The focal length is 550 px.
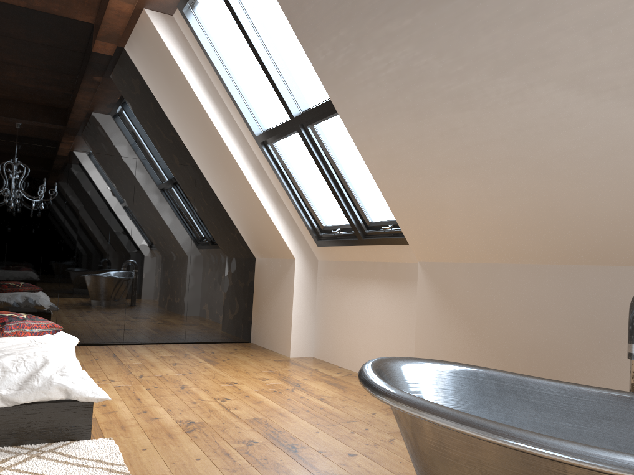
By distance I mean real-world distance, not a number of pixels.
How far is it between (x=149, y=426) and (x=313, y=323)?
2.84 meters

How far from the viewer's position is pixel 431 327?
3717 mm

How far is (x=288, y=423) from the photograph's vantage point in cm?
324

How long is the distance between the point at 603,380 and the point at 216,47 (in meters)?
4.03

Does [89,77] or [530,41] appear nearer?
[530,41]

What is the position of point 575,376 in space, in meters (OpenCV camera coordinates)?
(1.28, 0.69, 2.74)

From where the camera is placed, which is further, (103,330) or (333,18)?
(103,330)

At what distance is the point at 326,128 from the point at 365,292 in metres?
1.52

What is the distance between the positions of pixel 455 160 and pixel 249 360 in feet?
10.3

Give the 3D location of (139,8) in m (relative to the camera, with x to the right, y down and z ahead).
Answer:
(-1.61, -2.08, 5.01)

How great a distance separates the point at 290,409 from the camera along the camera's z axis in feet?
11.7

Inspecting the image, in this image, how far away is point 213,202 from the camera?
6.38m

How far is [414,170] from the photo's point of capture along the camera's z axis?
3345mm

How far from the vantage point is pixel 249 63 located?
4681 mm

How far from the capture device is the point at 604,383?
2600 millimetres

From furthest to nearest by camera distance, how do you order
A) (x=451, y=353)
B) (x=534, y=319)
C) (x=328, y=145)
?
1. (x=328, y=145)
2. (x=451, y=353)
3. (x=534, y=319)

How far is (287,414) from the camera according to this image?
3.42 meters

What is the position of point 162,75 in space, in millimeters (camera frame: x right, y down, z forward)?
(-1559, -1634, 5576)

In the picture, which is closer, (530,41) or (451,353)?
(530,41)

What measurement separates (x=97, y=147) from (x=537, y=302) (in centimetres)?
469

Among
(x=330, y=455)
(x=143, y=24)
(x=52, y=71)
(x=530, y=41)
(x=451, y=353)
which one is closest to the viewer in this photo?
(x=530, y=41)

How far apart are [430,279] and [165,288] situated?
3.40 meters

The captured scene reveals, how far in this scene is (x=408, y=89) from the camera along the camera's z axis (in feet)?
9.79
